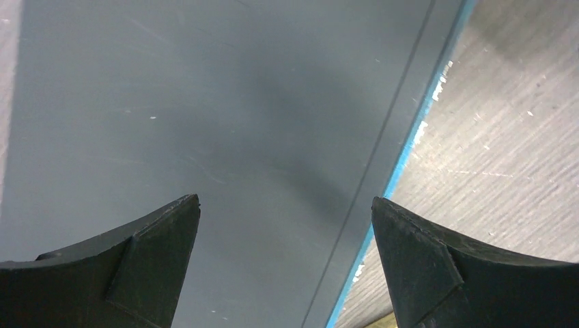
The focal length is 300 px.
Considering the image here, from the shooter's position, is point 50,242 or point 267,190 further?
point 50,242

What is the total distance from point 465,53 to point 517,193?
0.353 feet

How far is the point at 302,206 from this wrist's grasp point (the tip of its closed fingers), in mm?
51

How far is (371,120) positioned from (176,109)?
130 mm

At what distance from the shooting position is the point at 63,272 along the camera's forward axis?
59 millimetres

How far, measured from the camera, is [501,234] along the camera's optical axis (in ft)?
0.717

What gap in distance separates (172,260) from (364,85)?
0.459ft

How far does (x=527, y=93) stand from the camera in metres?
0.200

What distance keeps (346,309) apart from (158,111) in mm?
219

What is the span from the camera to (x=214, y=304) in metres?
0.225

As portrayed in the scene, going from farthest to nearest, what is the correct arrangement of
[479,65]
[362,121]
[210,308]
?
[210,308], [479,65], [362,121]

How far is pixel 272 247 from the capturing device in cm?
20.8

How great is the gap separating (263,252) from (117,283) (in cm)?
13.7

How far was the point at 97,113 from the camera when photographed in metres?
0.215

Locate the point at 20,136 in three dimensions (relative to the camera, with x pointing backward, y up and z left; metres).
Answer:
(-0.230, 0.023, 0.213)

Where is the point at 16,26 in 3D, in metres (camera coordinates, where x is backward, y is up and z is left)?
(-0.214, 0.102, 0.200)

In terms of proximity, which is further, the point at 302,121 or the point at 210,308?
the point at 210,308

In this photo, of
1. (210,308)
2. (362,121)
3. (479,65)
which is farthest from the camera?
(210,308)

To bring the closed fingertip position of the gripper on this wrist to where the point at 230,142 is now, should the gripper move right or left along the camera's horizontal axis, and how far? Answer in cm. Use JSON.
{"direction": "left", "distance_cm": 3.7}

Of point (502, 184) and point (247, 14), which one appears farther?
point (502, 184)

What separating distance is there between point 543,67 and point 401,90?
0.108 metres

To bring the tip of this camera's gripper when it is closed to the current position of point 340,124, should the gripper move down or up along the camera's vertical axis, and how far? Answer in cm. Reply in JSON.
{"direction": "up", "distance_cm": 4.4}

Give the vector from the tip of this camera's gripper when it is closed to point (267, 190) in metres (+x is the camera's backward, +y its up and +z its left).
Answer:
(-0.051, 0.001, 0.012)

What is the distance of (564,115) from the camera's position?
19.8 centimetres

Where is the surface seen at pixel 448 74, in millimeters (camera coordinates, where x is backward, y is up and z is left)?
(-207, 64, -113)

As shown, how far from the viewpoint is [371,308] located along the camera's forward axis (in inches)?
9.76

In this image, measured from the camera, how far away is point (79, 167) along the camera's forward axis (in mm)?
226
